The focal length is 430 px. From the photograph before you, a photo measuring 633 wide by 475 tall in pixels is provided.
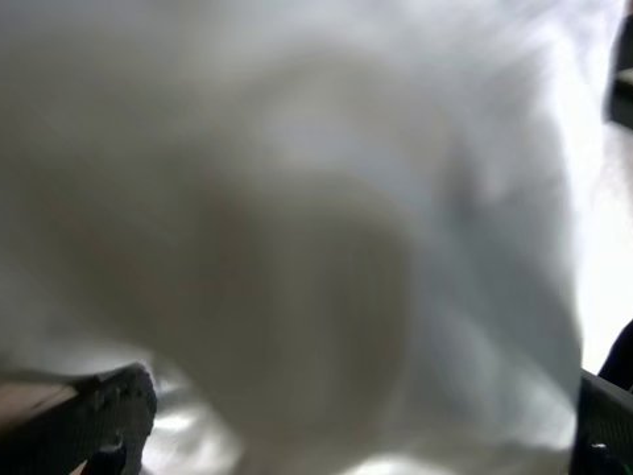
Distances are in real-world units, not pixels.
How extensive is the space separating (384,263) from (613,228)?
15.3 centimetres

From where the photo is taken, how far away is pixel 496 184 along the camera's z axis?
0.151m

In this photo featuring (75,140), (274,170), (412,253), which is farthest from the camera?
(412,253)

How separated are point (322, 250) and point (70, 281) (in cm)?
6.1

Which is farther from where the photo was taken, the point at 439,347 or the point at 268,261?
the point at 439,347

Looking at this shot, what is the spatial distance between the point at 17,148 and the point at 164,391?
2.64 inches

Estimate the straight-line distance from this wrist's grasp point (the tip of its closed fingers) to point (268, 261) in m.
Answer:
0.039

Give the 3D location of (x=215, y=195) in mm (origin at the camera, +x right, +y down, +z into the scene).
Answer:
(-24, -10, 105)

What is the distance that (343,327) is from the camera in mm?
131

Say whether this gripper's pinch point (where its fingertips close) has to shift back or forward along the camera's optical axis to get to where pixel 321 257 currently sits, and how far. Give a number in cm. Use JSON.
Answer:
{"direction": "forward", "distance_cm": 2.7}

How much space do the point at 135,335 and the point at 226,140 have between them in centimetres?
5.2

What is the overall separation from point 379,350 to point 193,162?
0.082 metres

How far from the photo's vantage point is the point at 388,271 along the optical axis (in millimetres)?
134

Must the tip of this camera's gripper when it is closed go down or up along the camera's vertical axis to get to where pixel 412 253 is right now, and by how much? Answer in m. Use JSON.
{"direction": "up", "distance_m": 0.028}

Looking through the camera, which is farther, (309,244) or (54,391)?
(309,244)

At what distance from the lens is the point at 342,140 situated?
117 millimetres

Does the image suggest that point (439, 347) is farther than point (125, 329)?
Yes

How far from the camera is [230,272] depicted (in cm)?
11.2

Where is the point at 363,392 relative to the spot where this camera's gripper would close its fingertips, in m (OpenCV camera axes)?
(0.009, 0.017, 0.044)

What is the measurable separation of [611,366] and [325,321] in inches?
9.84

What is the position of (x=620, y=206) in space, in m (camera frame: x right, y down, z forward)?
(0.154, -0.016, 0.204)

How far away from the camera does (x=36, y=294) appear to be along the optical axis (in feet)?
0.304

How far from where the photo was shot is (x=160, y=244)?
0.103 metres

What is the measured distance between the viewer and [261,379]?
12.3 cm

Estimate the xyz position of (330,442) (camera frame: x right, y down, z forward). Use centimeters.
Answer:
(0.5, 6.6, 13.7)

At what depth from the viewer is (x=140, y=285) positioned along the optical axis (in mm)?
105

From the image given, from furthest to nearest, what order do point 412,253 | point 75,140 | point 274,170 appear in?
point 412,253 → point 274,170 → point 75,140
